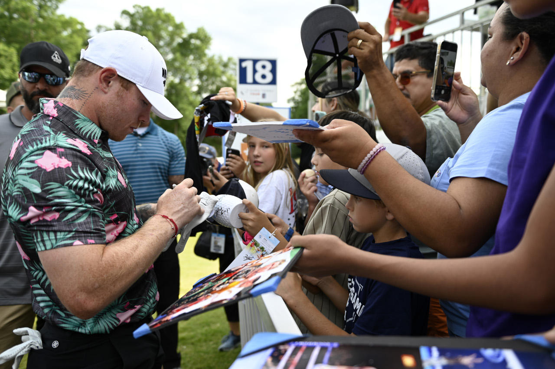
depth check: the point at 542,41 vs the dark sunglasses seen at 47,77, which is farther the dark sunglasses seen at 47,77
please estimate depth for the black cap with logo seen at 45,58
I need it in metres. 1.71 m
Which one is closer up, the smartphone seen at 444,71 or the white baseball cap seen at 134,65? the white baseball cap
The dark sunglasses seen at 47,77 to the white baseball cap seen at 134,65, how far in metres? 0.88 m
How far is the point at 403,121 from me, looking through this camera in metres? 1.29 m
Relative to the camera, is the point at 327,28 farther off than the point at 425,210? yes
